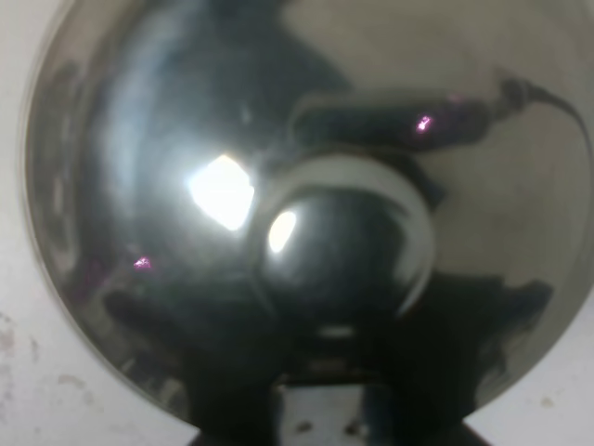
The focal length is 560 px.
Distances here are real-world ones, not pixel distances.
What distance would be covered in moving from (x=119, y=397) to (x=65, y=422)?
0.80 inches

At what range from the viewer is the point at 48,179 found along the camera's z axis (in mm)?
171

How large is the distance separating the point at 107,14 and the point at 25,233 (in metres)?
0.071

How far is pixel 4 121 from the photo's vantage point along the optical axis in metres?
0.170

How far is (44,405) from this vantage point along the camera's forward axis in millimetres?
191

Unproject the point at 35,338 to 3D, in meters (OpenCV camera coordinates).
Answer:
(-0.086, 0.037, 0.185)

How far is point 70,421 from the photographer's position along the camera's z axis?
193 mm

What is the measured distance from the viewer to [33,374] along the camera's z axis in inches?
7.41

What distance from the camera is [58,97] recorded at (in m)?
0.167

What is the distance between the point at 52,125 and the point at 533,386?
0.603 feet

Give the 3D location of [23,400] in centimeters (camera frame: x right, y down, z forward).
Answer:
(-9.2, 5.8, 19.0)

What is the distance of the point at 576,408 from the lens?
20.9cm

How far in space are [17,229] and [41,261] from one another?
0.012 metres

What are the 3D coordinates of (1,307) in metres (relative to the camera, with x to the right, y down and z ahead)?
(-0.095, 0.026, 0.182)

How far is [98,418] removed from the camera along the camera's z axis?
193 millimetres

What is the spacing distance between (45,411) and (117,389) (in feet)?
0.083

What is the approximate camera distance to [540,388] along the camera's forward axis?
207mm
